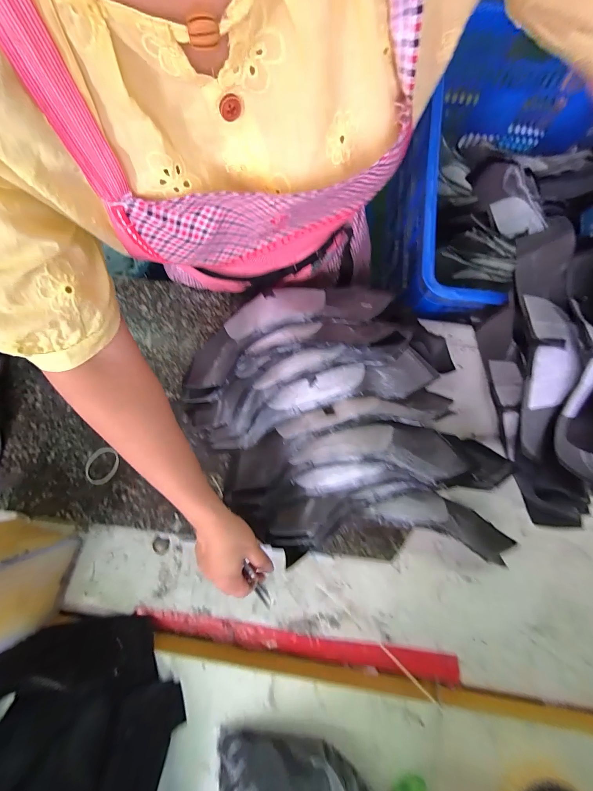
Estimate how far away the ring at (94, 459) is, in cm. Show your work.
Endpoints: (102, 447), (102, 485)
Physical span ≈ 5.6 cm
Span in pixels = 485 − 447 = 38 px
Focal length ≈ 300 px
Depth = focal length × physical span ÷ span in pixels = 300 × 5.6 ÷ 38 = 44.2 cm
